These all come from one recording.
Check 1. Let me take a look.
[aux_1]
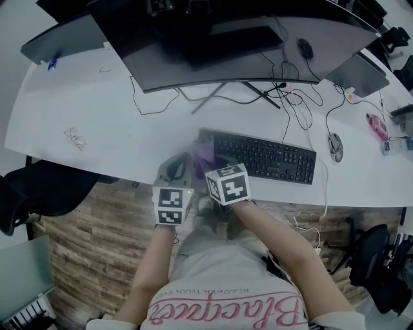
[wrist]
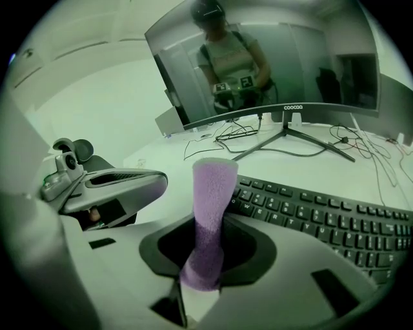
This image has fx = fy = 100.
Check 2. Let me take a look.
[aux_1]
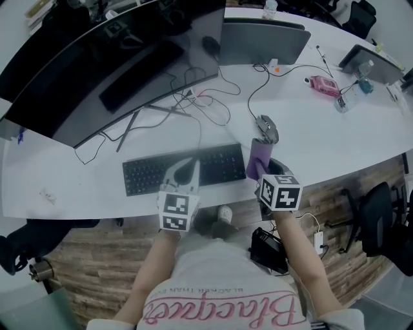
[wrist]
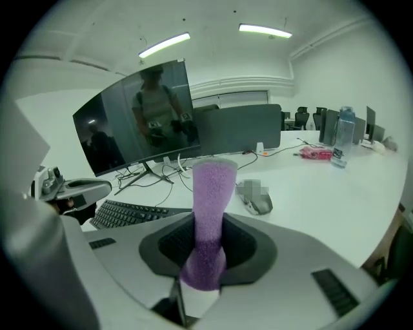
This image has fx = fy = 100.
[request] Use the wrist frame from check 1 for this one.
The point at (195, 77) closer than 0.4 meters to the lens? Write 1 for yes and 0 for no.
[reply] 1
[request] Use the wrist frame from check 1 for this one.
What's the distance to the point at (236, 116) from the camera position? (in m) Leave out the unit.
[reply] 0.226
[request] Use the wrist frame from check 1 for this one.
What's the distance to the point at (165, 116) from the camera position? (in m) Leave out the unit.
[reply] 0.883
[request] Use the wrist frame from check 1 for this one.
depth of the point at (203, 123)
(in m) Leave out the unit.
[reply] 0.270
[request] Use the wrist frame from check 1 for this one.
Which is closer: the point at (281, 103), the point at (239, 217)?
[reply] point at (239, 217)
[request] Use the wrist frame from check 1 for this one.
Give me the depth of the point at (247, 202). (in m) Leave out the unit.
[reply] 0.122
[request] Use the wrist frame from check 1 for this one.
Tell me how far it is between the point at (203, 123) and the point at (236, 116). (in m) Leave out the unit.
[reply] 0.092
